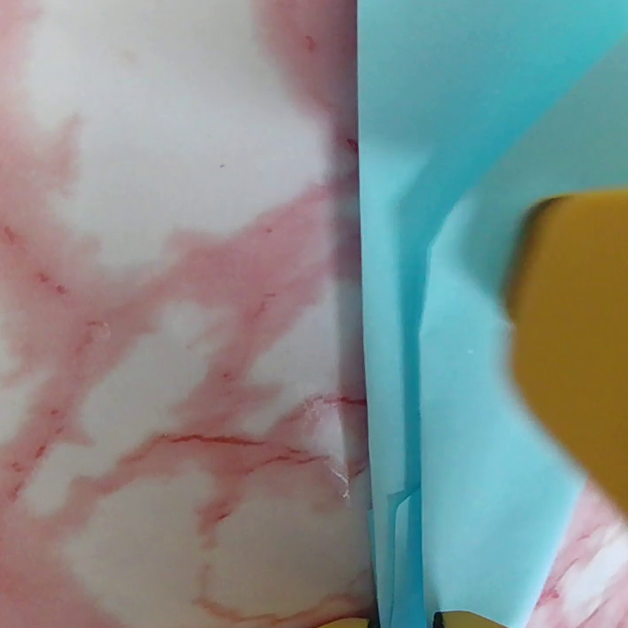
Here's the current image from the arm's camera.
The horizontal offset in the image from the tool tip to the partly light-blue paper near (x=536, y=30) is 3cm right.
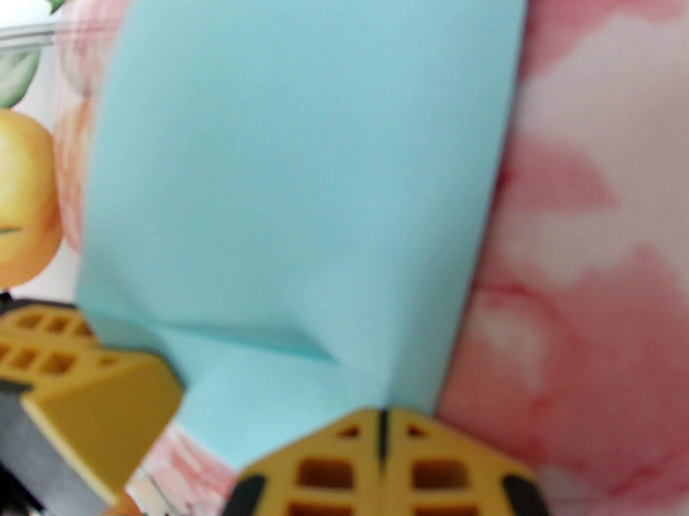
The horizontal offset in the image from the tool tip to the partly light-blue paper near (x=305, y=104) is 2cm left.
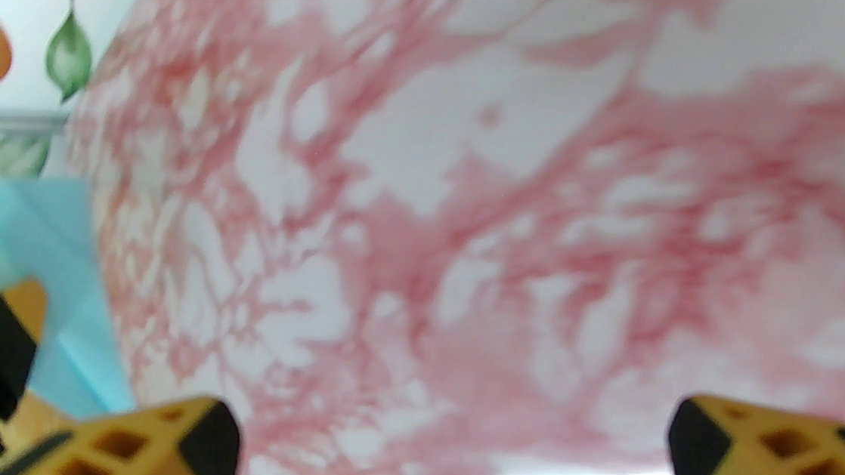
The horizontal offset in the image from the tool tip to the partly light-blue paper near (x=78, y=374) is 23cm left.
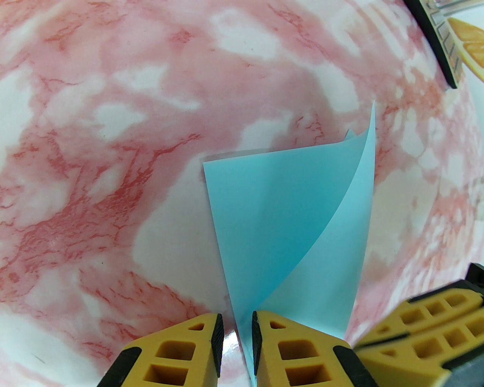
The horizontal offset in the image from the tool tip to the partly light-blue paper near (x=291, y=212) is 3cm right.
